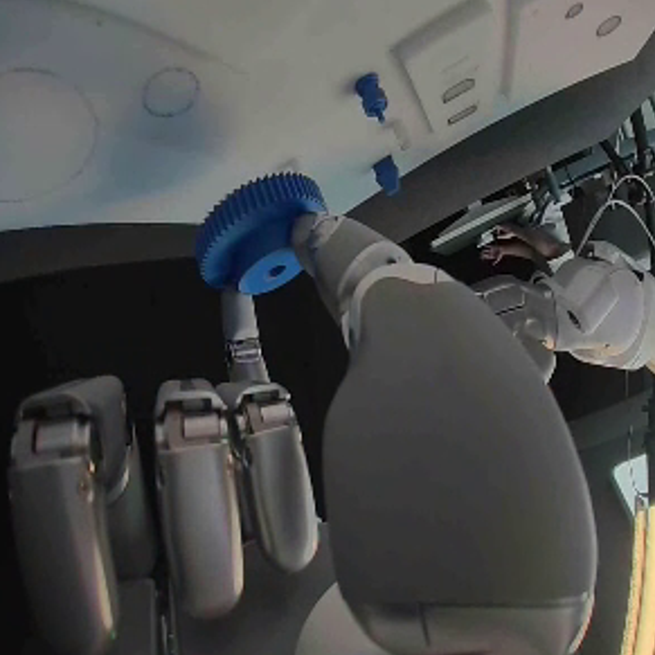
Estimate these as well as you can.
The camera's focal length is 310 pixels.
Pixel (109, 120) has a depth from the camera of 4 inches.
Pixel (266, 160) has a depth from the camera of 7 inches.
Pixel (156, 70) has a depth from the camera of 4 inches.
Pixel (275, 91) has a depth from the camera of 5 inches.
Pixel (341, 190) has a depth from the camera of 11 inches.
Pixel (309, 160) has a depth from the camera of 8 inches.
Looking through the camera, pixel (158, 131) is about 5 inches away.
